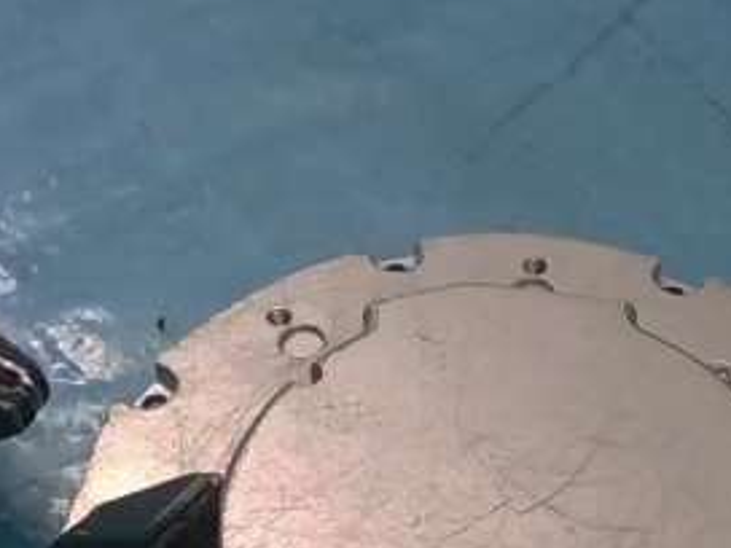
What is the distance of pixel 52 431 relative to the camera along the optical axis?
17.9 cm

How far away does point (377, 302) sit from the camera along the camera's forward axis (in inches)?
4.69

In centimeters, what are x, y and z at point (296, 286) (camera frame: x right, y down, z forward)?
(-0.8, 0.2, 12.6)

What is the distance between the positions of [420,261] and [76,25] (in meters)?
0.172

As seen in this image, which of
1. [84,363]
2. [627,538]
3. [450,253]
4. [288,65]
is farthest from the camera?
[288,65]

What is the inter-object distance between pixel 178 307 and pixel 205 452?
0.316ft

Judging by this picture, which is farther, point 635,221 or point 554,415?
point 635,221

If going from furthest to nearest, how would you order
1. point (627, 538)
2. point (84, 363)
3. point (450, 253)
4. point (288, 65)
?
1. point (288, 65)
2. point (84, 363)
3. point (450, 253)
4. point (627, 538)

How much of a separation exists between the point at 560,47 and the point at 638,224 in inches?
2.39

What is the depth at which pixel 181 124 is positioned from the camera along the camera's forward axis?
240mm

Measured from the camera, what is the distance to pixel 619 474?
0.325 feet

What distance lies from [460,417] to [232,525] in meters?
0.025

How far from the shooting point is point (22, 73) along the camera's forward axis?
0.258 meters

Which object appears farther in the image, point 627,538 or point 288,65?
point 288,65

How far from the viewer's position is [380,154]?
23.2 centimetres

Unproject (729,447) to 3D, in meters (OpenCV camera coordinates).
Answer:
(0.035, 0.017, 0.101)

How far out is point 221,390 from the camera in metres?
0.113

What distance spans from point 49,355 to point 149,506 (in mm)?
107

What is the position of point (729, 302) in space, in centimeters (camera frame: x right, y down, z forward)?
(4.2, 0.3, 12.3)

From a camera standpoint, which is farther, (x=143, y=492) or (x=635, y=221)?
(x=635, y=221)

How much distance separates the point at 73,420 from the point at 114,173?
0.067 metres

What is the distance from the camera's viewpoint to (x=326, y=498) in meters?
0.099

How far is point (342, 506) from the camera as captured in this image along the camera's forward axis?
0.323ft
